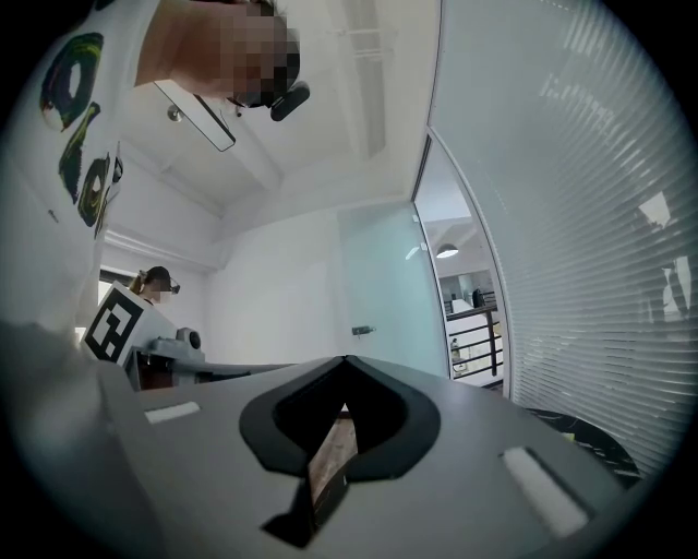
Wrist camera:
Of the pair point (285, 178) and point (430, 283), the one farther out is point (285, 178).
Of the pair point (458, 241) and point (421, 359), the one farther out is point (458, 241).
A string stretched from point (380, 134) to point (458, 241) would measure 8.5 ft.
Seen from the camera, of point (380, 134) and point (235, 207) the further one is point (235, 207).
From where the picture was taken, point (398, 235) is about 5.5 ft away.
